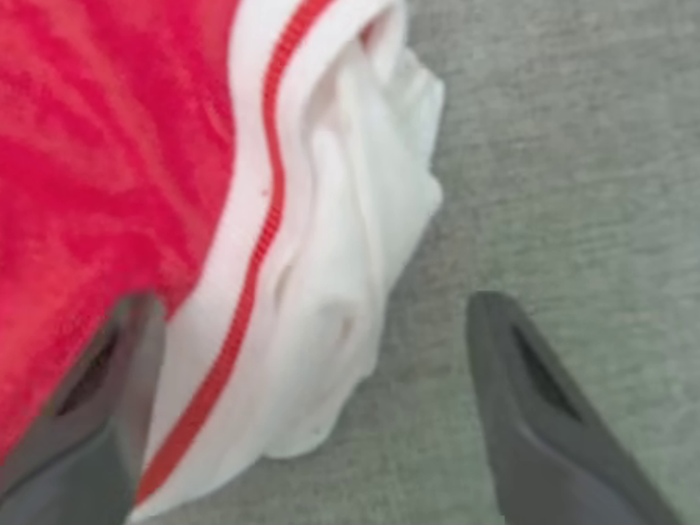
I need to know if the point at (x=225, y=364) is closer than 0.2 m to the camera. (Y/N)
Y
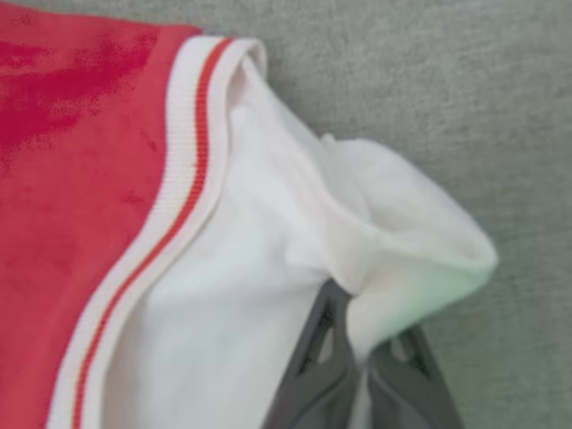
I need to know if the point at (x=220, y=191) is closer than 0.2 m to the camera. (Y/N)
Y
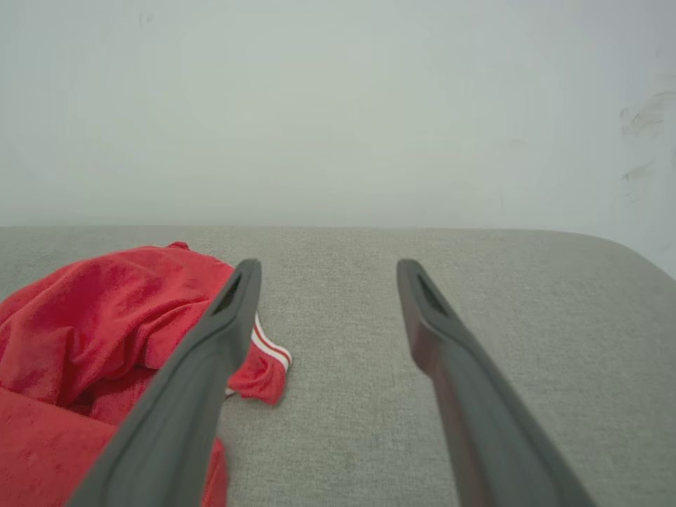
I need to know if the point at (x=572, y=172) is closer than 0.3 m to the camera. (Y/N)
N
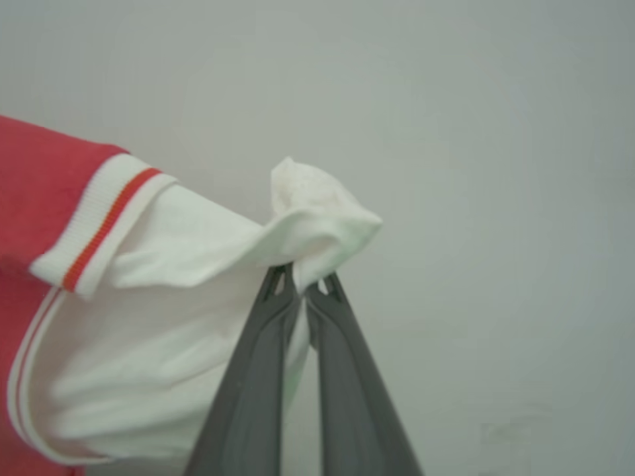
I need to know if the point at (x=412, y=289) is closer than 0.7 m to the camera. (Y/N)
Y
